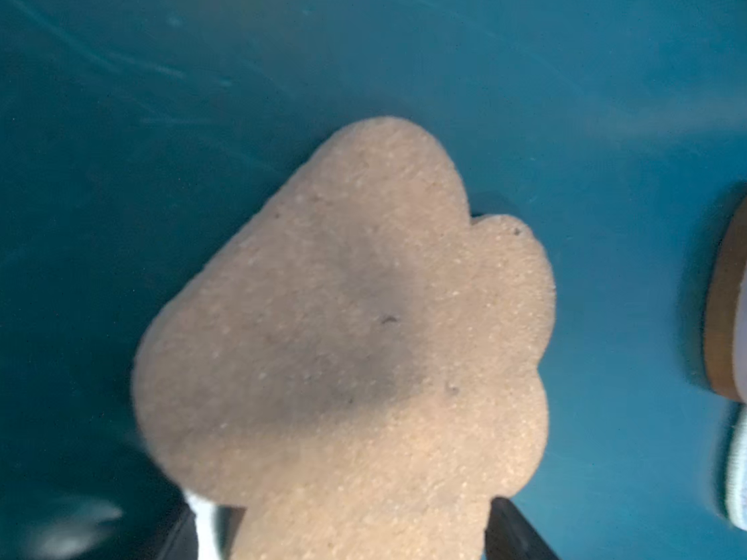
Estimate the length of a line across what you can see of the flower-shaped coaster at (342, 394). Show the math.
Real span ≈ 9.6 cm
Edge pixels: (244, 515), (526, 226)
Apparent span = sqrt((526 - 244)^2 + (515 - 226)^2) = 404 px
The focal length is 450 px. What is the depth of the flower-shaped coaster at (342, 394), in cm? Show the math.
Depth = focal length * real span / apparent span = 450 * 9.6 / 404 = 10.7 cm
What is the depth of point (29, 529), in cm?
7.9
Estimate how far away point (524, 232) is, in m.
0.124
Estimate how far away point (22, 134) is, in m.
0.071
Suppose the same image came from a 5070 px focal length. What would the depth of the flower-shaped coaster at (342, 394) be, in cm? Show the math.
Depth = focal length * real span / apparent span = 5070 * 9.6 / 404 = 120.5 cm
